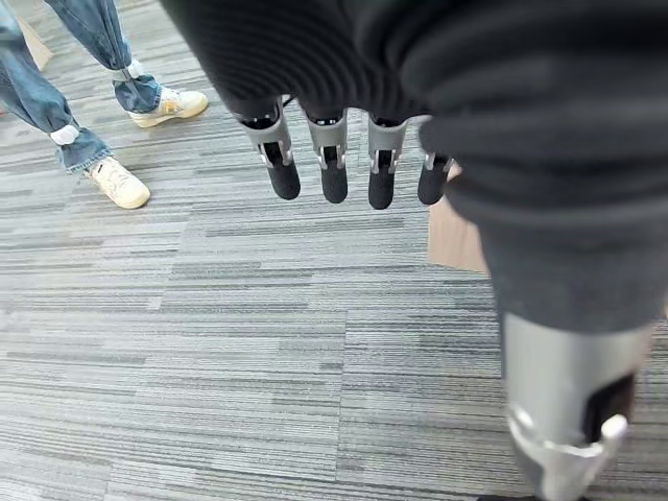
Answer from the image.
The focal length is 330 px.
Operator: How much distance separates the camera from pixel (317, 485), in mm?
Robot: Approximately 516 millimetres.
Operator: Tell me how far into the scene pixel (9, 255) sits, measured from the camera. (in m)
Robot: Approximately 0.906 metres.
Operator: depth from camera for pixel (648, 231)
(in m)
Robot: Approximately 0.054 metres.
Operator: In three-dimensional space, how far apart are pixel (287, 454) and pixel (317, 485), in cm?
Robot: Approximately 6.8 centimetres.
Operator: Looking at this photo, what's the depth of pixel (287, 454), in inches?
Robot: Approximately 21.4 inches.
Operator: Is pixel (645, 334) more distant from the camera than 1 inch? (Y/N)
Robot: Y.
